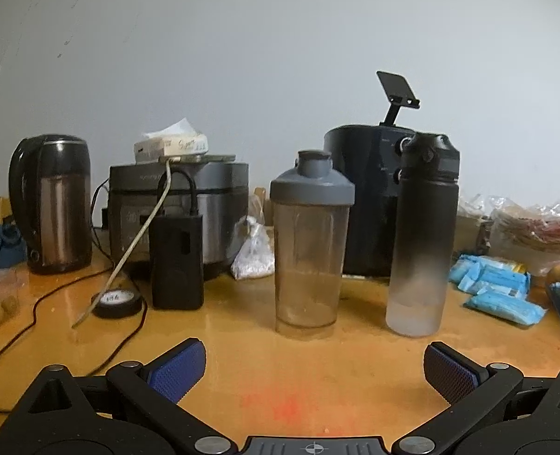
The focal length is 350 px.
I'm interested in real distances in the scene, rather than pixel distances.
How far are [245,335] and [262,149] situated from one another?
751 millimetres

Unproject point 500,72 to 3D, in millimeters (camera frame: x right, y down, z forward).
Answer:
(797, -611, 1006)

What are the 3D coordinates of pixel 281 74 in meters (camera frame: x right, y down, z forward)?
(-0.003, -0.481, 1.012)

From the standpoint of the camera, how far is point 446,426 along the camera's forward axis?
5.9cm

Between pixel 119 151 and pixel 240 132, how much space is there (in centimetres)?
40.7

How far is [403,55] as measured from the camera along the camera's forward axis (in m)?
1.004

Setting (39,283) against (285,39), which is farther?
(285,39)

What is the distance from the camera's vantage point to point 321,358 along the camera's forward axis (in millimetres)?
339

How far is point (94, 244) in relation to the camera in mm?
825

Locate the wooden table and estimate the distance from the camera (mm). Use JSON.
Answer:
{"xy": [233, 345], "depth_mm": 361}

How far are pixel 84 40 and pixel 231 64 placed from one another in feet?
1.909

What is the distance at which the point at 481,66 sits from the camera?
1.005 meters

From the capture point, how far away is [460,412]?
0.209ft

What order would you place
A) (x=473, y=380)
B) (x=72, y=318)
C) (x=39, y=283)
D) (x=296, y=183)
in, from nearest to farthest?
(x=473, y=380) → (x=296, y=183) → (x=72, y=318) → (x=39, y=283)

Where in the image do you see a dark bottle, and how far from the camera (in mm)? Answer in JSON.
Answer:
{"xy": [423, 243], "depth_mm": 372}

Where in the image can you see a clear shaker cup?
(310, 248)

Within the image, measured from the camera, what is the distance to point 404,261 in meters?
0.386

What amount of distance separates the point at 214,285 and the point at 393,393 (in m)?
0.370

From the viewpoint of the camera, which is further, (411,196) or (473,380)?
(411,196)

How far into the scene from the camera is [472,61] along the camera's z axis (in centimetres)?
100.2
